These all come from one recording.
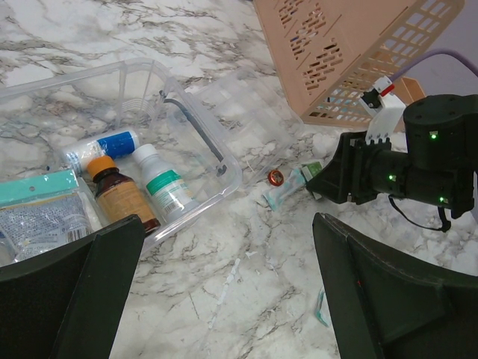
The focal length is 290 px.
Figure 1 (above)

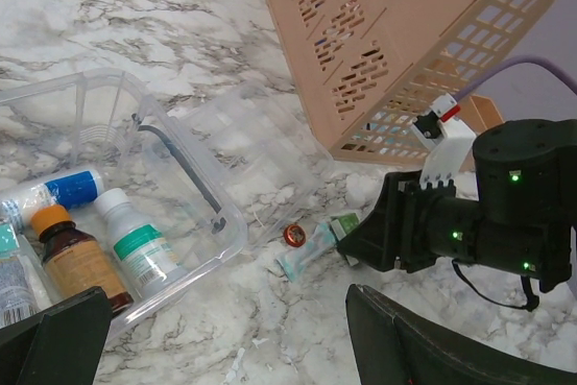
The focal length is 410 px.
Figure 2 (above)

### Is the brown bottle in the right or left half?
left

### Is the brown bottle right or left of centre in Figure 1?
left

